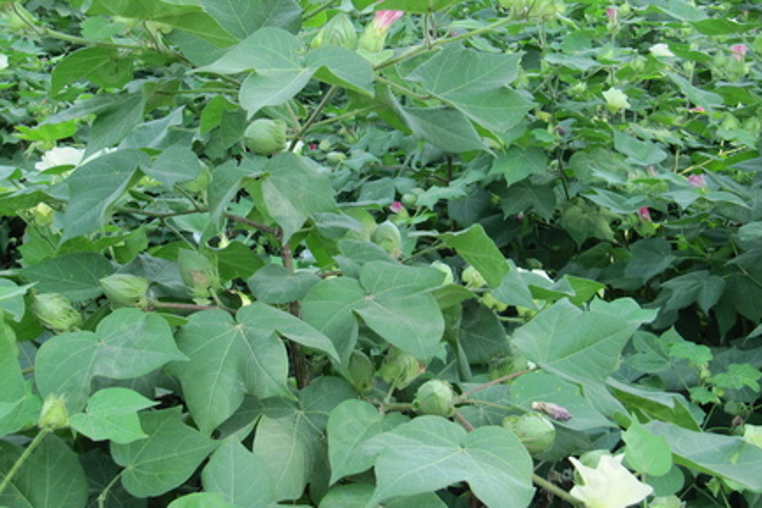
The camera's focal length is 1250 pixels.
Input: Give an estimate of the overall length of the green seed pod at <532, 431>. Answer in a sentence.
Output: It measures roughly 4.4cm.
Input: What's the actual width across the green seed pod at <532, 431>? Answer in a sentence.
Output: It's about 2.9cm across.
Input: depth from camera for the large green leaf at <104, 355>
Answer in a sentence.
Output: Its depth is about 101.3cm.
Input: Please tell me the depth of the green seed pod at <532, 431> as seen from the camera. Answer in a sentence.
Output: The depth is 104.4cm.
